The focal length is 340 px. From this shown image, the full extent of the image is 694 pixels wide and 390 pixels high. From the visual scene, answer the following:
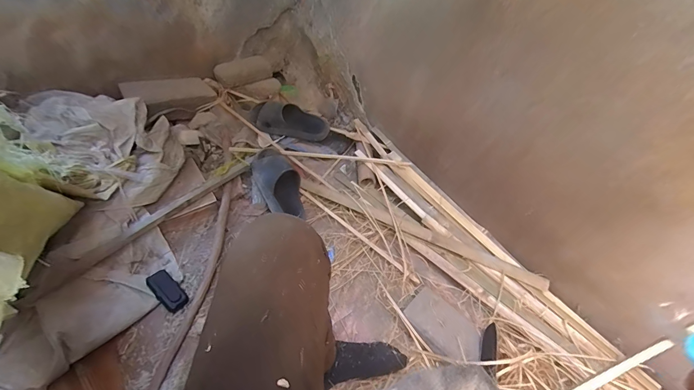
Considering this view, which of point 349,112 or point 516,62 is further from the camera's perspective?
point 349,112

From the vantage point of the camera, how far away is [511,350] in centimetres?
74.6

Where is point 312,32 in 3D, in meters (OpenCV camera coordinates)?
(-0.132, -0.618, 1.275)

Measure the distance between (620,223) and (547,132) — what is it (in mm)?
230

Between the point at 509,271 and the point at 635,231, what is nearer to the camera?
the point at 635,231

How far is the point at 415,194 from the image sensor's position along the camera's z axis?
1027 millimetres

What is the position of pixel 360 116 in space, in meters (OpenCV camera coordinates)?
(0.049, -0.283, 1.211)

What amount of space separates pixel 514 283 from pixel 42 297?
104.6cm

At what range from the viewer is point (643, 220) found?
0.63 meters

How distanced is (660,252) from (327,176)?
0.82 meters

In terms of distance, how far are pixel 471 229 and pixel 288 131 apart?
0.66 metres

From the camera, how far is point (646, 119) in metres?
0.56

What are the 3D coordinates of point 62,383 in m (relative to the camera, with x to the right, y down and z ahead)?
(-0.559, 0.372, 0.662)

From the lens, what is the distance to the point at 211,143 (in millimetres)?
1095

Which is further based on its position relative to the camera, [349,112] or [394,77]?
[349,112]

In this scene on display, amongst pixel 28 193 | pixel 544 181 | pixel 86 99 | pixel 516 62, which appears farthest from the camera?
pixel 86 99

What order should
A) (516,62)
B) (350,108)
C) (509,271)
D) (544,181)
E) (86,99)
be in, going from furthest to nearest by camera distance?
(350,108) > (86,99) > (509,271) > (544,181) > (516,62)

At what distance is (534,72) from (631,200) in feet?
1.01

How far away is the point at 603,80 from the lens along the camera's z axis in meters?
0.59

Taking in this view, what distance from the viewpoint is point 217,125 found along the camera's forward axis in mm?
1109

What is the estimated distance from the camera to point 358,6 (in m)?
1.01

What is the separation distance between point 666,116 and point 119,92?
1.28 metres

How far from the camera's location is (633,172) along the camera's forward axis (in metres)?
0.61
